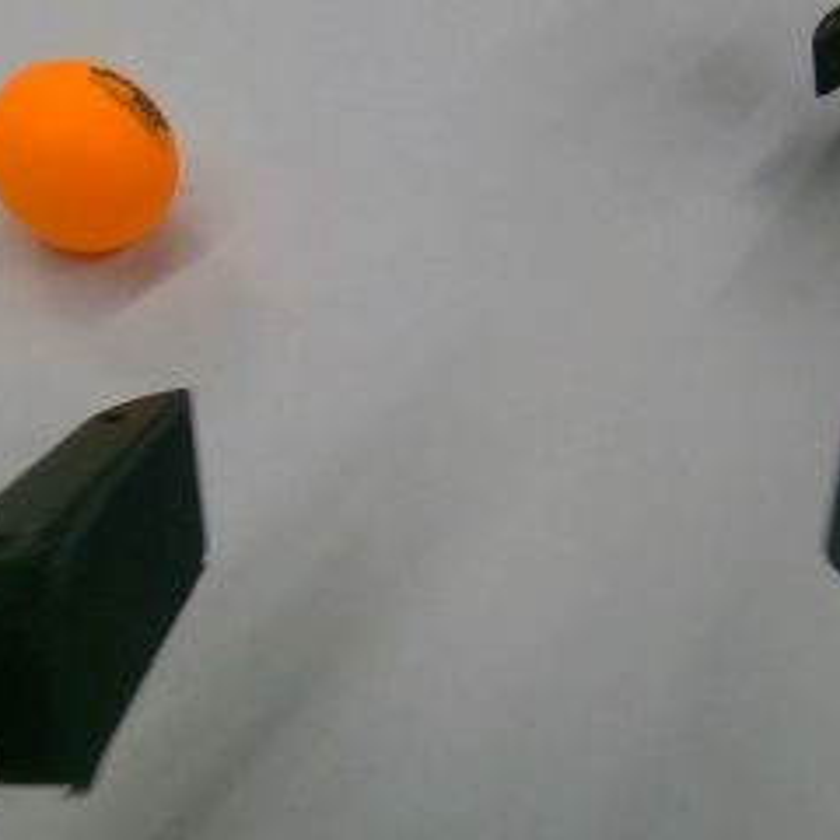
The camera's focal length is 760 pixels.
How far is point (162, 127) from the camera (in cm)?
16.5
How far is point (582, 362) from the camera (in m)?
0.206
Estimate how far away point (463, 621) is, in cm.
16.2
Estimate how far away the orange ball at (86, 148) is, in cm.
16.2
